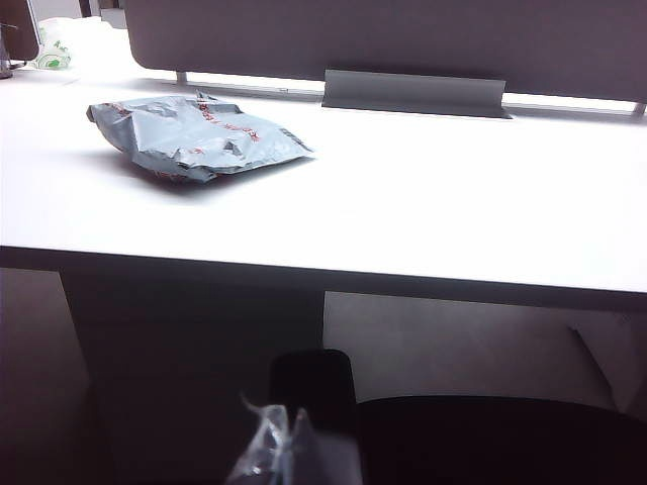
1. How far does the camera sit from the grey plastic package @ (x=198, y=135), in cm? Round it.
63 centimetres
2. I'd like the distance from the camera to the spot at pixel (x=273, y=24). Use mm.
1008 millimetres
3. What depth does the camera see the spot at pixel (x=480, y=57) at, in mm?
1024 millimetres
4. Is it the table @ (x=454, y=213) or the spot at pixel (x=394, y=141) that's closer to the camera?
The table @ (x=454, y=213)
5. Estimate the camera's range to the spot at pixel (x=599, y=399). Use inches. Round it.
55 inches
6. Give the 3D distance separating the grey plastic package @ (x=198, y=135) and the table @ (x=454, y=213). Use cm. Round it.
36 centimetres
